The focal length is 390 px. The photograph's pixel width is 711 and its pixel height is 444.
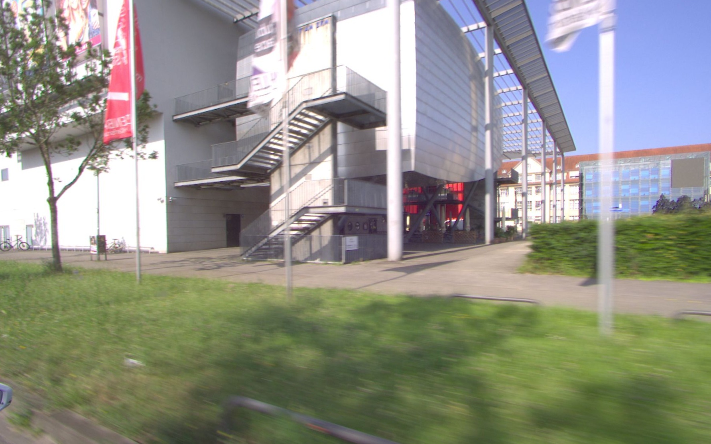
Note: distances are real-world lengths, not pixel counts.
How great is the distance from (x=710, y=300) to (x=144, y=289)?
11490 millimetres

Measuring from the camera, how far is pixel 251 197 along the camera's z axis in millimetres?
30246

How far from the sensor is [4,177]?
128ft

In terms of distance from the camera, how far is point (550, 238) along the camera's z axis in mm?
10955

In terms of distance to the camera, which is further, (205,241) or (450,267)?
(205,241)

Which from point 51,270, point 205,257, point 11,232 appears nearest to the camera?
point 51,270

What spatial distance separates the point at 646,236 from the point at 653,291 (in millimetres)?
2022

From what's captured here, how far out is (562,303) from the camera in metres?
7.19

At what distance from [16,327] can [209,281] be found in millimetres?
4864

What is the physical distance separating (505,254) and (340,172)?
9679mm

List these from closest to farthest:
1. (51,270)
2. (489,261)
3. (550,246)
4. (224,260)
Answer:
1. (550,246)
2. (51,270)
3. (489,261)
4. (224,260)

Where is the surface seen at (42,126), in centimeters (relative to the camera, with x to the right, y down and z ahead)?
(-975, -284, 1240)

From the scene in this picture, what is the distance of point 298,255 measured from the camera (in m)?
18.8

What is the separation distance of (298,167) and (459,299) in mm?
13194

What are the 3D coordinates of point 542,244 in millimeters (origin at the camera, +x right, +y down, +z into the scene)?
(5239, 618, 10934)

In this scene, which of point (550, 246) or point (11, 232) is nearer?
point (550, 246)

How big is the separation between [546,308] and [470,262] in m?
9.41

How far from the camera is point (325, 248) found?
50.3 ft

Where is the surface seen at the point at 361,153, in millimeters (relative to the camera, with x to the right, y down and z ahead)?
(354, -3563, 21335)

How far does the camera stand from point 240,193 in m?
29.4

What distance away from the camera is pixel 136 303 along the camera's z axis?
6.80 metres

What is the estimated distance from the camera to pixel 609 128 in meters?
4.70

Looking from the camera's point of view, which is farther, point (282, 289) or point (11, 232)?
point (11, 232)
